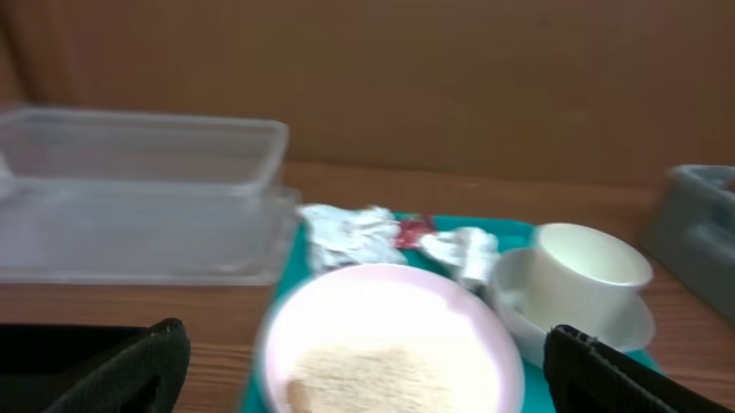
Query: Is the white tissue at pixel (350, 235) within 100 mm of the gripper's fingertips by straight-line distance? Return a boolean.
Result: False
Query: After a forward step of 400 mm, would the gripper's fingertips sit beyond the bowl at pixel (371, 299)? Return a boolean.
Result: True
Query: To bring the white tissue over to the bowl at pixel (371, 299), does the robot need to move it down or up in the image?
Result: Down
